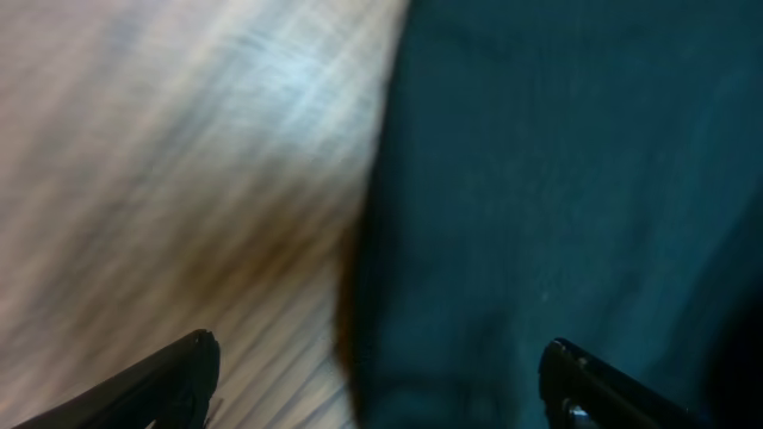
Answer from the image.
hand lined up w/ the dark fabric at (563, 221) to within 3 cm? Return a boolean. false
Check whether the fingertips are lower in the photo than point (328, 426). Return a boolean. false
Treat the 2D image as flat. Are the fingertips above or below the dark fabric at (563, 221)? below
